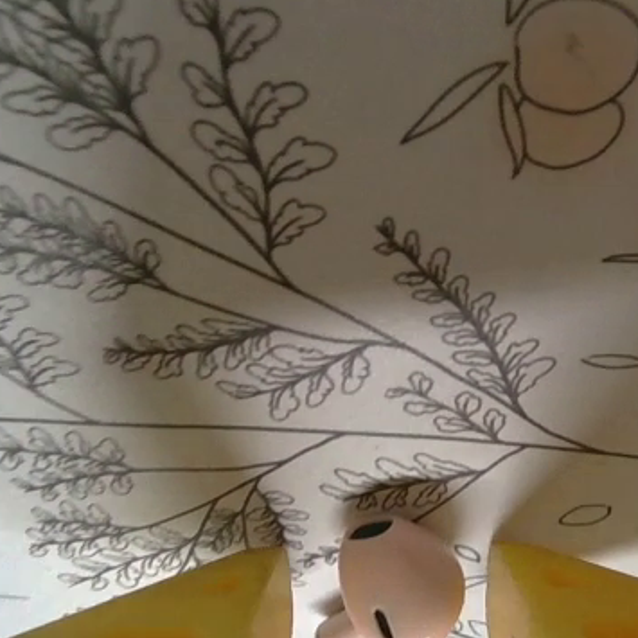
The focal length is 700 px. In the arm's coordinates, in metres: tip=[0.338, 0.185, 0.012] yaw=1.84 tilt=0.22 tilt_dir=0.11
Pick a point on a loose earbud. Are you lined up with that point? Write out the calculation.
Loose earbud: pixel (398, 590)
Going straight down, the gripper lands at: (389, 577)
Error right in the image ≈ 0.001 m
Error up in the image ≈ 0.011 m
Image right, in the arm's axes = (cos(yaw), sin(yaw)) = (cos(1.84), sin(1.84)) = (-0.266, 0.964)
Image up, in the arm's axes = (-sin(yaw), cos(yaw)) = (-0.964, -0.266)
Move = error right × image right + error up × image up = 0.001 × (-0.266, 0.964) + 0.011 × (-0.964, -0.266) = (-0.011, -0.002) m
Target = tip + move = (0.338, 0.185) + (-0.011, -0.002) = (0.327, 0.183) m
Length of the move = √((-0.011)² + (-0.002)²) = 0.011 m
Lined up (within 0.02 m)? 0.011 < 0.02, so yes
